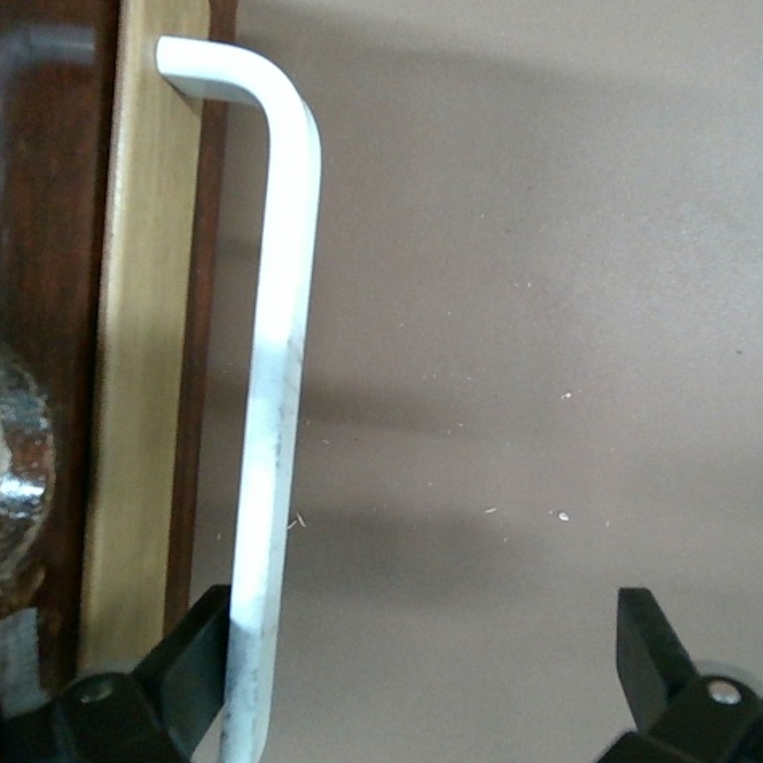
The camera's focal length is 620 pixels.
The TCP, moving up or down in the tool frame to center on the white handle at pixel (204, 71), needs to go 13.1 cm up.
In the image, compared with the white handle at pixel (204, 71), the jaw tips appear lower.
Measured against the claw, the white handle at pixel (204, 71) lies left.
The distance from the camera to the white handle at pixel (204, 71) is 13.1 cm.
